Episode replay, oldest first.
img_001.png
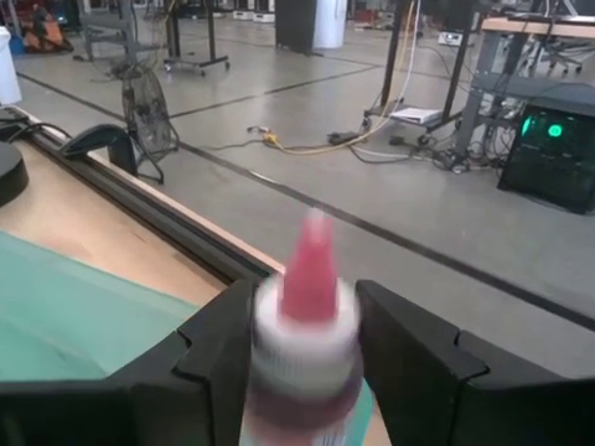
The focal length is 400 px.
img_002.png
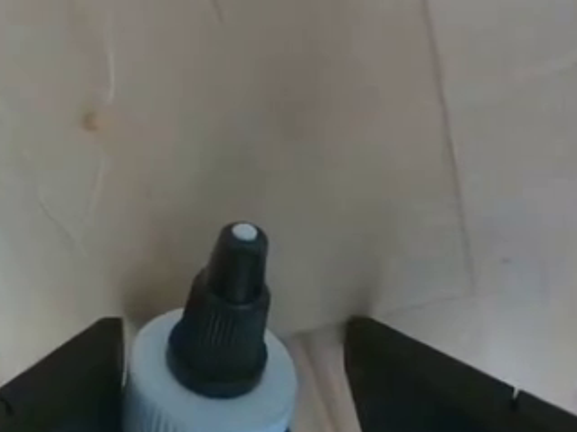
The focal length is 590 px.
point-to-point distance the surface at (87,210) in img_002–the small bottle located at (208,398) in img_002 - 0.04 m
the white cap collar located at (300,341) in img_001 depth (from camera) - 0.09 m
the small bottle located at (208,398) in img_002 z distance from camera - 0.08 m
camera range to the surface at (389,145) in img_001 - 2.89 m
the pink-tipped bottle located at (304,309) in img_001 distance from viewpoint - 0.09 m
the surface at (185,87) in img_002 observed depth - 0.08 m
